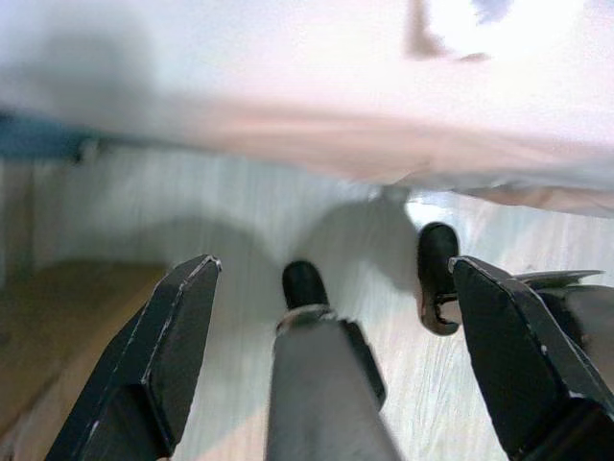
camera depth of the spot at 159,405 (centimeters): 7.1
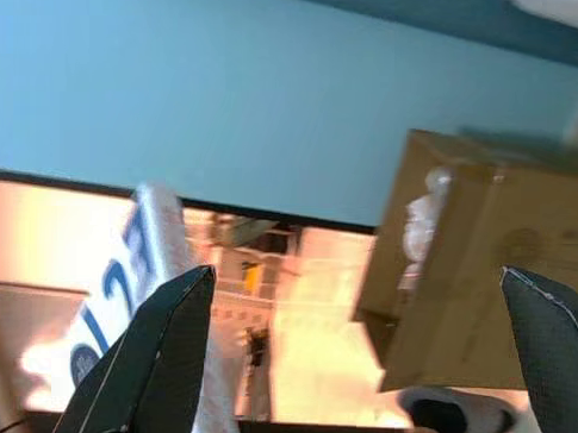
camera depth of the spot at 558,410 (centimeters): 8.8
